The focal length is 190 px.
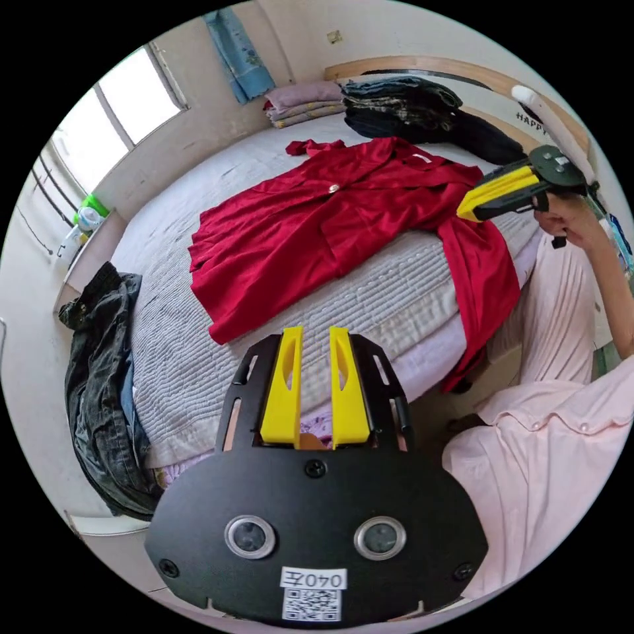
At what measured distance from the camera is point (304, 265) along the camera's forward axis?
0.260 m

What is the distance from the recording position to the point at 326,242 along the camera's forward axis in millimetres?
272

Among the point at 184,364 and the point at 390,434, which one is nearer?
the point at 390,434

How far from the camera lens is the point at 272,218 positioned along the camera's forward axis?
319mm

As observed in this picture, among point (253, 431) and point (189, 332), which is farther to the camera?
point (189, 332)

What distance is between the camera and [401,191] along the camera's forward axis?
29.1 centimetres

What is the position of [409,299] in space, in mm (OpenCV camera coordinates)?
(116, -30, 228)

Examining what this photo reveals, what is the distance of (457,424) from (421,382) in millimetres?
463

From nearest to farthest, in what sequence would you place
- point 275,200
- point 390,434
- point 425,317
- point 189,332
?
point 390,434, point 425,317, point 189,332, point 275,200

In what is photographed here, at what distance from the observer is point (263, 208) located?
0.372m

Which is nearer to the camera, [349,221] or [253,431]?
[253,431]

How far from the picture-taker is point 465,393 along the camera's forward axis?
54.4cm

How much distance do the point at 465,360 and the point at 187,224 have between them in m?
0.801

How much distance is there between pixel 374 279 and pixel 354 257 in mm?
41

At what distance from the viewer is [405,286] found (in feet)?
0.775

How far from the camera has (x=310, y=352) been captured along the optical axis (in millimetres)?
225

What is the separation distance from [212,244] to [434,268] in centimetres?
42.9

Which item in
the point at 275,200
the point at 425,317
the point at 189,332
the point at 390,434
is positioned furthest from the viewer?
the point at 275,200

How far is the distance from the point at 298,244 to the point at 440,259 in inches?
8.54

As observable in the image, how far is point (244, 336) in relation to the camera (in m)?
0.250

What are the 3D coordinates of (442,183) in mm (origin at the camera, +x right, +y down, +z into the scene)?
(244, -279, 265)

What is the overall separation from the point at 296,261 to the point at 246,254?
9.4 centimetres

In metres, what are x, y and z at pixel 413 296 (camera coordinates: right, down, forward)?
(0.122, -0.035, 0.228)
